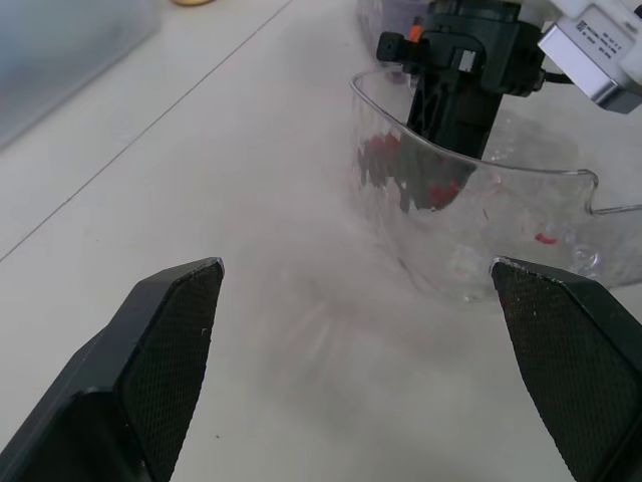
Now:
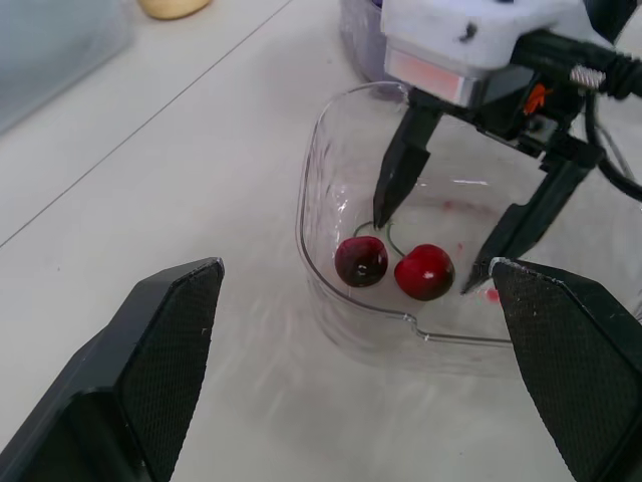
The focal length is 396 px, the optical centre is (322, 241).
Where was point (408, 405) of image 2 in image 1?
[408, 366]
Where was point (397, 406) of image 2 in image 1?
[398, 366]
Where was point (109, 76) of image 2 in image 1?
[138, 62]
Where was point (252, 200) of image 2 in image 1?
[270, 178]
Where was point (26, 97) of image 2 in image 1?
[64, 83]
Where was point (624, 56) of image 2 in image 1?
moved
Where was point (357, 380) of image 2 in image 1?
[362, 342]
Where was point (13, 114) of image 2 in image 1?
[52, 99]
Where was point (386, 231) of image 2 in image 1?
moved
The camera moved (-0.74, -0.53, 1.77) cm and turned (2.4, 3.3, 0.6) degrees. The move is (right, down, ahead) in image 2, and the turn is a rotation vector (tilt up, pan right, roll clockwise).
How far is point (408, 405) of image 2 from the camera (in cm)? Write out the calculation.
In image 1: (408, 366)
Lens distortion: small
Corrected for the turn = (408, 366) rotated by (-2.4, -3.3, -0.6) degrees = (387, 382)
Disparity in y = 382 − 405 = -23 px
Pixels from centre = 382 − 241 = 141 px
Depth = (focal length × move down − pixels from centre × move ahead) ÷ disparity = (396 × (-0.53) − 141 × 1.77) ÷ (-23) = (-209.88 − 249.57) ÷ (-23) = -459.45 ÷ (-23) = 20.0 cm
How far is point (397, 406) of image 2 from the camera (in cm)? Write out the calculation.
In image 1: (398, 366)
Lens distortion: small
Corrected for the turn = (398, 366) rotated by (-2.4, -3.3, -0.6) degrees = (377, 383)
Disparity in y = 383 − 406 = -23 px
Pixels from centre = 383 − 241 = 142 px
Depth = (focal length × move down − pixels from centre × move ahead) ÷ disparity = (396 × (-0.53) − 142 × 1.77) ÷ (-23) = (-209.88 − 251.34) ÷ (-23) = -461.22 ÷ (-23) = 20.1 cm
